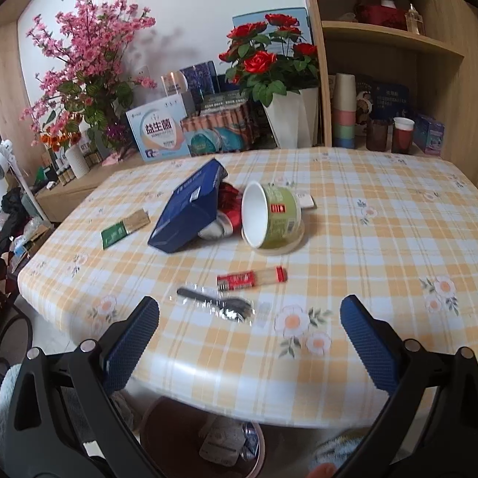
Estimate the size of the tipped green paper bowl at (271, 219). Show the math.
Actual span ≈ 8.5 cm
Opposite edges: (272, 185), (272, 250)
Apparent span = 250 - 185 = 65 px
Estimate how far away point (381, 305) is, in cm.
22.4
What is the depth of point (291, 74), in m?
0.459
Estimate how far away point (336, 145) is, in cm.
58.8
